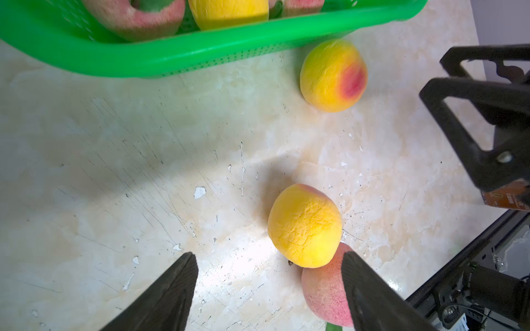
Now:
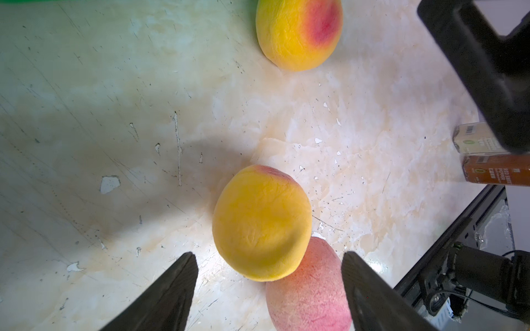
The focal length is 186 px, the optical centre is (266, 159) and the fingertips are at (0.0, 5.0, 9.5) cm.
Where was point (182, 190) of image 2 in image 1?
[244, 199]
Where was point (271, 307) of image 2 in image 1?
[307, 291]
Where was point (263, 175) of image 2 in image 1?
[307, 193]
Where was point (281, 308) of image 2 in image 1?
[316, 291]
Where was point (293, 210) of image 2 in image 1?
[328, 220]
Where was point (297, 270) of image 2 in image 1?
[328, 265]
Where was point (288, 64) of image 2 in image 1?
[324, 108]
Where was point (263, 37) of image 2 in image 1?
[306, 89]
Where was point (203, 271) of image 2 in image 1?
[255, 260]
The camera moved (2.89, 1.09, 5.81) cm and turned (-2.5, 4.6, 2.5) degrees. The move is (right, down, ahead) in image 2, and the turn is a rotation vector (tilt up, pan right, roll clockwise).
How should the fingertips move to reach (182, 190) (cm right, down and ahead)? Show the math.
In image 1: (244, 199)
Lens distortion: small
Corrected for the turn = (244, 199) rotated by (2.5, -4.6, -2.5) degrees = (231, 192)
Disparity in x = 231 - 182 = 49 px
Pixels from centre = 231 - 266 = -35 px
Depth = (focal length * move right - pixels from centre * move ahead) / disparity = (186 * 2.89 - (-35) * 5.81) / 49 = (537.54 - (-203.35)) / 49 = 740.89 / 49 = 15.1 cm
Right of the camera ≈ -6.9 cm
Down from the camera ≈ 2.3 cm
Offset = (right, down, depth) - fingertips = (-6.9, 2.3, 15.1) - (0.0, 5.0, 9.5) = (-6.9, -2.7, 5.6) cm
Between the fingers? no
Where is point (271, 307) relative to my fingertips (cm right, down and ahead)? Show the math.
In image 1: (307, 291)
Lens distortion: small
Corrected for the turn = (307, 291) rotated by (2.5, -4.6, -2.5) degrees = (296, 276)
Disparity in y = 276 - 307 = -31 px
Pixels from centre = 276 - 159 = 117 px
Depth = (focal length * move down - pixels from centre * move ahead) / disparity = (186 * 1.09 - 117 * 5.81) / (-31) = (202.74 - 679.77) / (-31) = -477.03 / (-31) = 15.4 cm
Right of the camera ≈ 0.4 cm
Down from the camera ≈ 11.5 cm
Offset = (right, down, depth) - fingertips = (0.4, 11.5, 15.4) - (0.0, 5.0, 9.5) = (0.4, 6.5, 5.9) cm
Between the fingers? no
